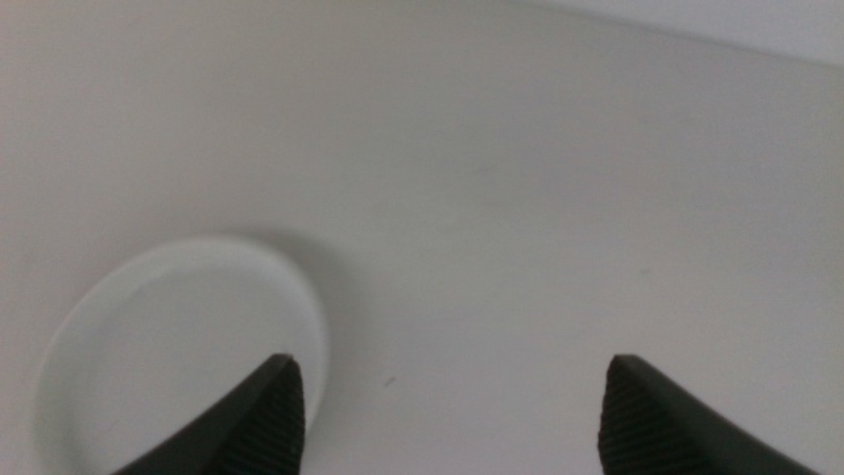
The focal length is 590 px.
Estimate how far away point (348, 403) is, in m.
0.384
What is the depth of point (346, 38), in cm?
53.2
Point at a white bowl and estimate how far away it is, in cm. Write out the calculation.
Location: (185, 350)
Endpoints: (39, 380), (323, 318)
Size in pixels = sqrt((323 - 39)**2 + (380 - 318)**2) = 291 px
Actual size ~ 18.6 cm
Distance = focal length * actual size / size in pixels = 590 * 18.6 / 291 = 37.7 cm
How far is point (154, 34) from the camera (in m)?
0.561
